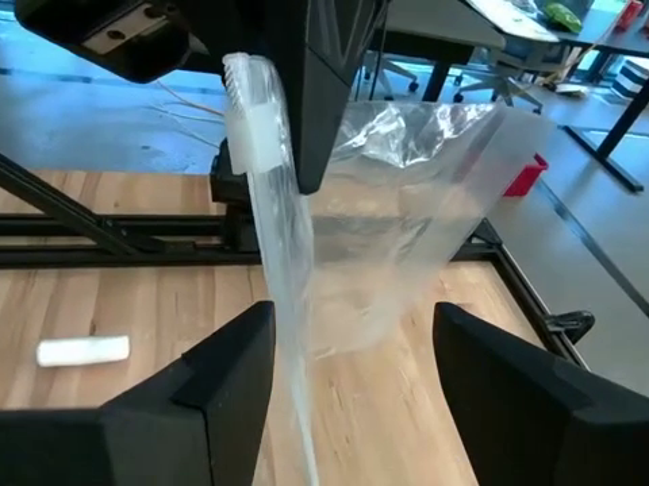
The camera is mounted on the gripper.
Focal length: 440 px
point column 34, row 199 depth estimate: 43.1 cm
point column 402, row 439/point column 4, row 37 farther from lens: point column 4, row 37
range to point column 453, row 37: 76.4 cm
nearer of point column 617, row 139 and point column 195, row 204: point column 195, row 204
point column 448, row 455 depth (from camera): 43.0 cm
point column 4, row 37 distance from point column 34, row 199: 292.7 cm
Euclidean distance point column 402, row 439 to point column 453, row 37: 66.2 cm
